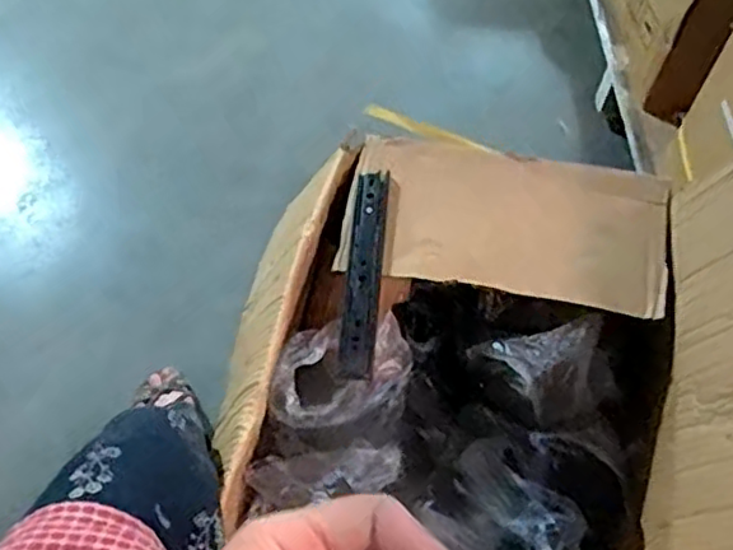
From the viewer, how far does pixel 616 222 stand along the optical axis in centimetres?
77.0

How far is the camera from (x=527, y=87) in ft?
5.437

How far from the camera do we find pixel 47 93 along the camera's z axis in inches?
56.77

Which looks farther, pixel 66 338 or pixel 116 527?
pixel 66 338

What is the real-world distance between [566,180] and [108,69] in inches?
42.04

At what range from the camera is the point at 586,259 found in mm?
740

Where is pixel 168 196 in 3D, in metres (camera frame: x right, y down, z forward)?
(-0.348, -0.137, 1.324)

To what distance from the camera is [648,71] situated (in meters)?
1.339

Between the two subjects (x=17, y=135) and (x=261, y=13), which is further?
(x=261, y=13)

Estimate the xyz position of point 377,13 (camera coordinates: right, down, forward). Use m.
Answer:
(0.025, -0.609, 1.754)

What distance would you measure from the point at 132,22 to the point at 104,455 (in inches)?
50.72

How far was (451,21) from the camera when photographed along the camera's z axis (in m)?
1.769

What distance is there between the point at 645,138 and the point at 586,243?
27.25 inches

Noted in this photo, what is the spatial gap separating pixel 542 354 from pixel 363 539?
1.514 ft

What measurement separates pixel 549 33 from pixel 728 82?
0.633 m

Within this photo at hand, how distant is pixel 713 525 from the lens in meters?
0.565

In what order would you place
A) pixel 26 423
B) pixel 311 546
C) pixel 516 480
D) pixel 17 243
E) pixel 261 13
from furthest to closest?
pixel 261 13
pixel 17 243
pixel 26 423
pixel 516 480
pixel 311 546

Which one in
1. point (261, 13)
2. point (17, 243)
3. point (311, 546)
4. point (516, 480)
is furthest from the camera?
point (261, 13)

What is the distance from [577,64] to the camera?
1.680 metres

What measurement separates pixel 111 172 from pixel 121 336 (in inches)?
12.03

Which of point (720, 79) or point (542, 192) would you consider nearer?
point (542, 192)

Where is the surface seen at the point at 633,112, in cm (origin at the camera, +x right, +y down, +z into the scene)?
(48.9, -29.8, 138.3)

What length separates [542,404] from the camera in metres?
0.734
